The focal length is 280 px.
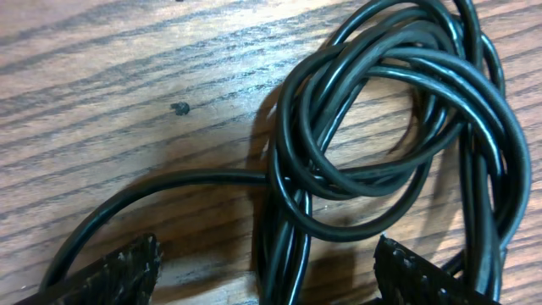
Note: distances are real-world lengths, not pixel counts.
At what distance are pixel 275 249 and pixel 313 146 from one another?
0.122 ft

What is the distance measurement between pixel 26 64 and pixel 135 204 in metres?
0.059

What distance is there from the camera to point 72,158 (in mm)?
94

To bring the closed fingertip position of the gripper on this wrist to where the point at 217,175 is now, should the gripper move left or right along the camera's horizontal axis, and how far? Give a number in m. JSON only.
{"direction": "left", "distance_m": 0.018}

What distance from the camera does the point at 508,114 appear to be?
0.094 m

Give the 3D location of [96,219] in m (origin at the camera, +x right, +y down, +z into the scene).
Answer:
(-0.060, 0.023, 0.093)

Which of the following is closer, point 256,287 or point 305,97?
point 305,97

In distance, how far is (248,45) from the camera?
4.08 inches

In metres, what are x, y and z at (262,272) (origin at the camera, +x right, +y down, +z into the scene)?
(-0.003, 0.043, 0.099)

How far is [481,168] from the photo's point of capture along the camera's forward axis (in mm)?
103

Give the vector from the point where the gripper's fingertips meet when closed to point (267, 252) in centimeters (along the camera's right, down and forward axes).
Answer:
(-0.1, 0.1, 0.2)

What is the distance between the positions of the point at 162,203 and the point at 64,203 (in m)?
0.032

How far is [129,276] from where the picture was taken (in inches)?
3.00

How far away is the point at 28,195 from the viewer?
9.2 centimetres

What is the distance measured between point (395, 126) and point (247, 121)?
0.202 ft

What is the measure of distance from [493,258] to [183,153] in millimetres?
112

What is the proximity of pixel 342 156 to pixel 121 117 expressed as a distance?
0.084 metres

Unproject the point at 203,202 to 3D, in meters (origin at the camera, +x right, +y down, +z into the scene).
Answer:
(-0.025, 0.018, 0.102)

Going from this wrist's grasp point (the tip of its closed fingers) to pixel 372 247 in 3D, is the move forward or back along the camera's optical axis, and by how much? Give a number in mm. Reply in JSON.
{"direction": "forward", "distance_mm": 19}

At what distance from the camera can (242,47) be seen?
103 mm

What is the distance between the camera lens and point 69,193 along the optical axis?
0.308 ft

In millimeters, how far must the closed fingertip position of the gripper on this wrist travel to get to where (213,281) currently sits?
27

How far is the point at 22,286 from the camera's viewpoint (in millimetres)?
92
